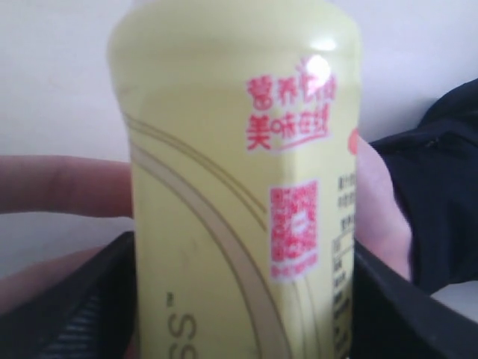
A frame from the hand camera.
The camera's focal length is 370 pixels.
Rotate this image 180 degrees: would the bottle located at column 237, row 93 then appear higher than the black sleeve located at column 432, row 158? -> No.
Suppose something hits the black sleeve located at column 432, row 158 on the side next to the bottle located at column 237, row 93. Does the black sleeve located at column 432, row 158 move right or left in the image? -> Right.
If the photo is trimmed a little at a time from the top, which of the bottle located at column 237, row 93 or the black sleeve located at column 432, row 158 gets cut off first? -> The bottle.
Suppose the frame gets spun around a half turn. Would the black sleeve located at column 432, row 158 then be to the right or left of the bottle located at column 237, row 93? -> Left.
